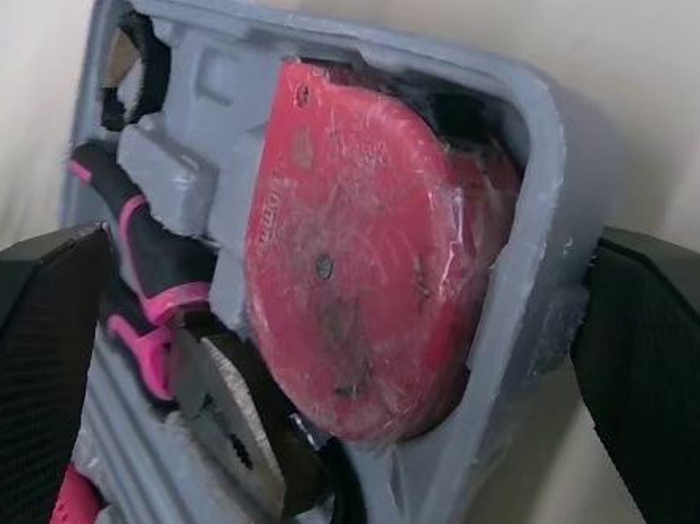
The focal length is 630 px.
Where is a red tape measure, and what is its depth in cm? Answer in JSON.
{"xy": [372, 258], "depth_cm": 9.6}
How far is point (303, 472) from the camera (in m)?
0.125
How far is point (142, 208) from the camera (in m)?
0.176
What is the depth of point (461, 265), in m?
0.082
